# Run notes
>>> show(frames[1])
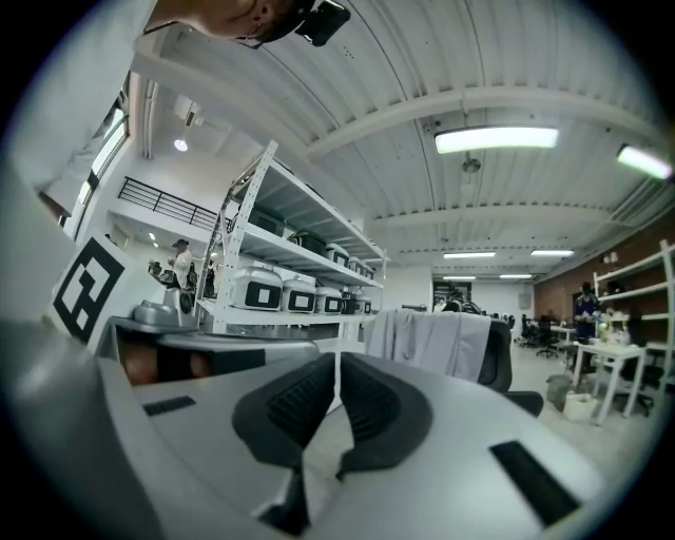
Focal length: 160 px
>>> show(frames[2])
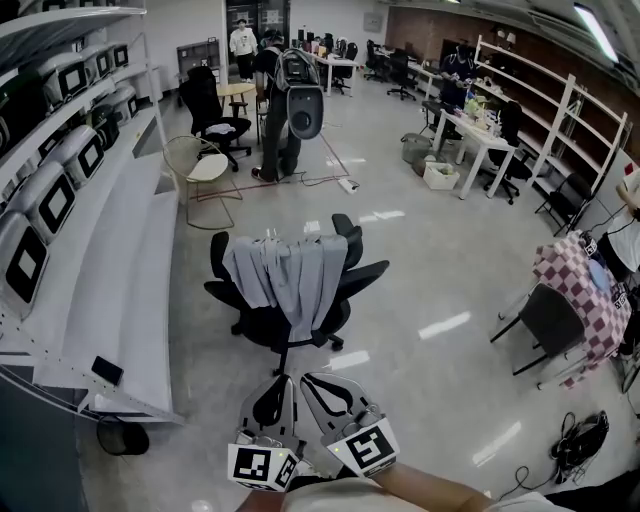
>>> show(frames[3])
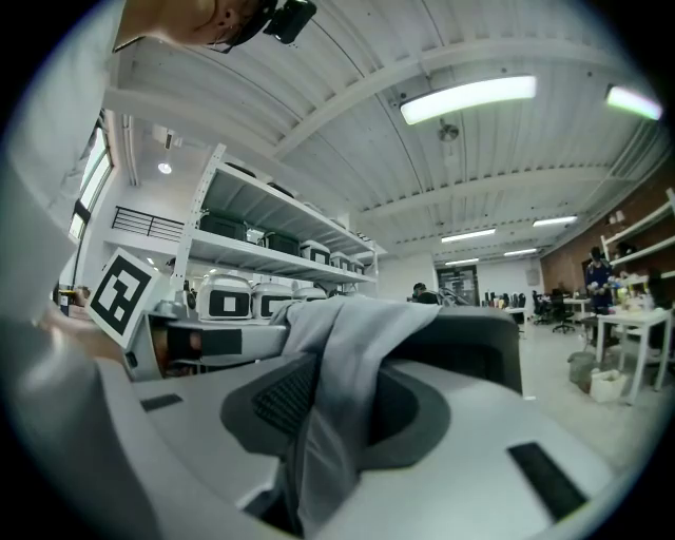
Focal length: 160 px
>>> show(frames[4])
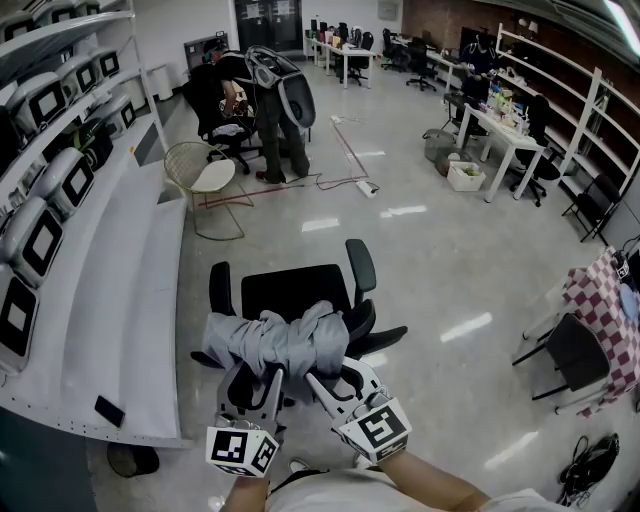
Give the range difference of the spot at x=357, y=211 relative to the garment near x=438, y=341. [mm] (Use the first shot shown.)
2401 mm

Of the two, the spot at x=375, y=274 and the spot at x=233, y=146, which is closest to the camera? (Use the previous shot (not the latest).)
The spot at x=233, y=146

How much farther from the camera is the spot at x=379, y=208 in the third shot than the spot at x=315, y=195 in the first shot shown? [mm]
1722 mm

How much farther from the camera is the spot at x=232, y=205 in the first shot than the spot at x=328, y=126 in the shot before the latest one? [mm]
3101 mm

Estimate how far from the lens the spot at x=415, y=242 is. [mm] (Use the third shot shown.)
4098 mm

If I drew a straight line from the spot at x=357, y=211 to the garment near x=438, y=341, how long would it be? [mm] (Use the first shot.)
2664 mm

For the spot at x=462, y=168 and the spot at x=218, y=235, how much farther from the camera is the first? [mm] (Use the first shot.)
175 mm

